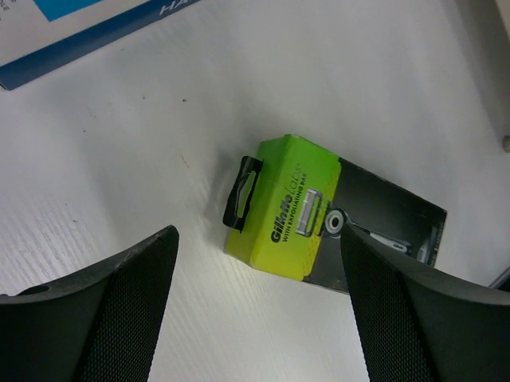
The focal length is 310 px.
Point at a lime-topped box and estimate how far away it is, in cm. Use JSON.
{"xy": [295, 195], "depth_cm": 22.0}
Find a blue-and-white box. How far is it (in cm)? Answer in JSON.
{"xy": [45, 33], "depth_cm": 16.9}
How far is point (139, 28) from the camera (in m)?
0.22
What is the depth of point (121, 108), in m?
0.22
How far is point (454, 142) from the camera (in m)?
0.38
